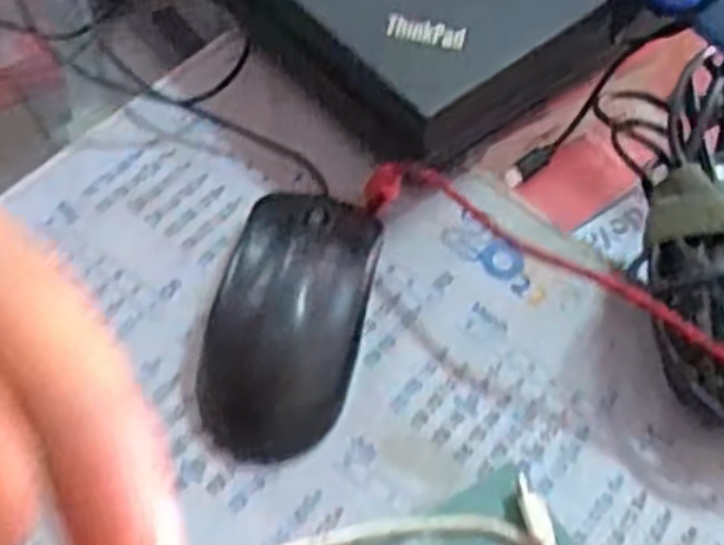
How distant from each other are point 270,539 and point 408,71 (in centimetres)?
18.7

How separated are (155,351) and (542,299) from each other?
0.520ft

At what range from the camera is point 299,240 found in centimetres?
40.7

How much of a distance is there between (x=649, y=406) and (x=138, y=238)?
21.6cm

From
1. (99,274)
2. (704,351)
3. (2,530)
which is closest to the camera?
(2,530)

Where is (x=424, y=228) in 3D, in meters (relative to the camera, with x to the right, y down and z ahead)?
(0.027, -0.019, 0.444)

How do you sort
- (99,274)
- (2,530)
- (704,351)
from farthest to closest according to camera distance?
(99,274)
(704,351)
(2,530)

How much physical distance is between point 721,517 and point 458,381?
106 millimetres

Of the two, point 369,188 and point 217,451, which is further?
point 369,188

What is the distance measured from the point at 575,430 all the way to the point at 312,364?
0.10m

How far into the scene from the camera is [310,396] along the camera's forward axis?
1.279ft

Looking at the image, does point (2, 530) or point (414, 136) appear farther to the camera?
point (414, 136)

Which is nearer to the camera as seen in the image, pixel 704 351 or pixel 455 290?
pixel 704 351

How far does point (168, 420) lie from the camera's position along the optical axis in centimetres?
38.6

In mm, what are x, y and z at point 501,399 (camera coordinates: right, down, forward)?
(54, 49, 406)

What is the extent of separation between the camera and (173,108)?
0.46 m

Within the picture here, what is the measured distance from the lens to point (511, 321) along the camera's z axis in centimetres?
42.4

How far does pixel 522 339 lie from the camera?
1.378 ft

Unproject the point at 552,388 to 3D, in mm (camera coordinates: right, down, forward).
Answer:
(74, 45, 409)

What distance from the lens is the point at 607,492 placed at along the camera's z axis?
388 mm

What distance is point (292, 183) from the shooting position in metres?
0.45

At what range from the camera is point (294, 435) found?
0.39m

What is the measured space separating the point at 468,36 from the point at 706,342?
0.15 m
